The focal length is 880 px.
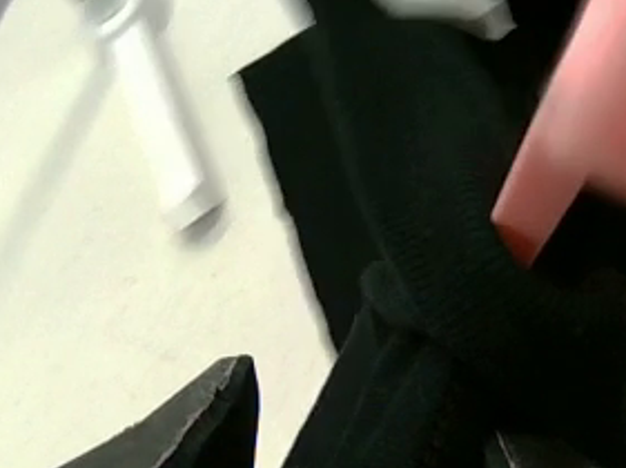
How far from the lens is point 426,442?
120 millimetres

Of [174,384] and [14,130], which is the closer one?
[174,384]

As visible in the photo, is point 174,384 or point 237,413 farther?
point 174,384

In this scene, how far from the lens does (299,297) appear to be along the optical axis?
48.1cm

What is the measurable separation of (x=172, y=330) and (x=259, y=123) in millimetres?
133

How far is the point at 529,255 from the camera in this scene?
124 mm

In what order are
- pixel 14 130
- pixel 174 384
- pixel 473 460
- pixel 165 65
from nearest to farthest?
pixel 473 460 < pixel 174 384 < pixel 165 65 < pixel 14 130

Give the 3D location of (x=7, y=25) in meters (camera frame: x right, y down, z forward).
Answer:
(-0.232, -0.159, 0.700)

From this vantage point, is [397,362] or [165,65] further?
[165,65]

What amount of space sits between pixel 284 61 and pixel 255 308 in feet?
0.50

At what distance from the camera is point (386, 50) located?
5.46 inches

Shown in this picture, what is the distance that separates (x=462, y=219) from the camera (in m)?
0.12

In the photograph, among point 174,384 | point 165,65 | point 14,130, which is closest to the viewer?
point 174,384

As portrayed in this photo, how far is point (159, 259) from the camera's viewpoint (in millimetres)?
545

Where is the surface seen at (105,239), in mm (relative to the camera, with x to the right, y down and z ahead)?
(-131, 4, 575)

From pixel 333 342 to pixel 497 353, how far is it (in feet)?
1.12

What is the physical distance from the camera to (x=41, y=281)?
59.5 cm

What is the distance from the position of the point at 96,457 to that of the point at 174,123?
45.5 cm

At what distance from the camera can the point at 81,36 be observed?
2.131 ft

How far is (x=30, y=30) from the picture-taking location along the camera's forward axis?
2.243 feet

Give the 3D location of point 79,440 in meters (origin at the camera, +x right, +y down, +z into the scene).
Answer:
(-0.140, 0.125, 0.535)
